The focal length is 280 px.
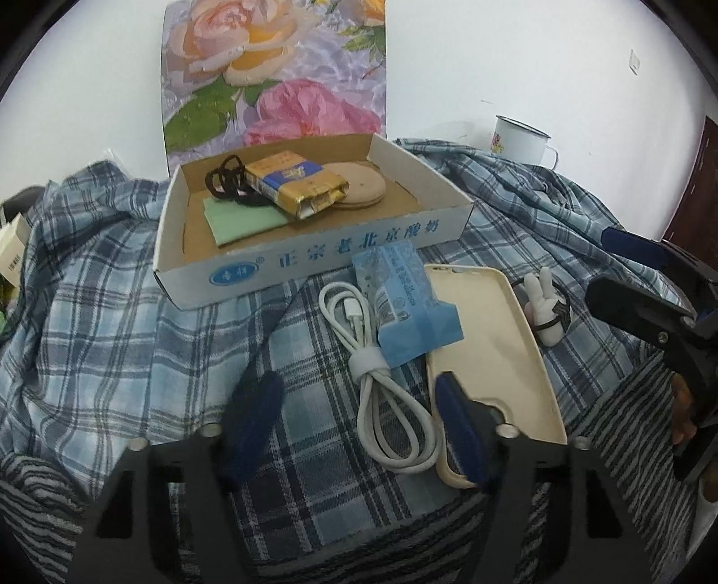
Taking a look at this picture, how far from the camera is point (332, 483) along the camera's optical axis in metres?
0.105

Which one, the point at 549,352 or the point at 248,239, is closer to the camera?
the point at 549,352

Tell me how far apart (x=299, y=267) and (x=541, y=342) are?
17.5 cm

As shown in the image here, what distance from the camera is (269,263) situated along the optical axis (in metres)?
0.161

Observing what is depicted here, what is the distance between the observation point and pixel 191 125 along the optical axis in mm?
248

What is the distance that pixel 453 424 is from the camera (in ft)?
0.295

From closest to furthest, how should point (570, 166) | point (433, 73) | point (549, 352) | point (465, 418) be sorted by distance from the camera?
1. point (465, 418)
2. point (549, 352)
3. point (433, 73)
4. point (570, 166)

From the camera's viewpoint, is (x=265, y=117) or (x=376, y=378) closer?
(x=376, y=378)

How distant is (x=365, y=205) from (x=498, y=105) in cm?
44.1

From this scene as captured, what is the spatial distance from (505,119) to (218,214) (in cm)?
44.8

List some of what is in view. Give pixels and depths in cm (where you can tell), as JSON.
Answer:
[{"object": "plaid shirt", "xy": [111, 314]}, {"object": "cardboard box", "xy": [309, 260], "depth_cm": 17.3}]

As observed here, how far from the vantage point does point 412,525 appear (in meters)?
0.084

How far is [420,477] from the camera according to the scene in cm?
10.8

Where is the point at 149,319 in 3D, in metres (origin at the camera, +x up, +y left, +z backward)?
(-0.012, 0.151, -0.159)

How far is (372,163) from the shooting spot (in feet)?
1.055

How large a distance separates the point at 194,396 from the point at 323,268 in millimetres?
114

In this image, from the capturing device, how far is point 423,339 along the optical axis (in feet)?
0.430

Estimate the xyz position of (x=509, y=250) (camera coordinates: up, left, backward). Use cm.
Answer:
(4.9, -14.5, -23.2)
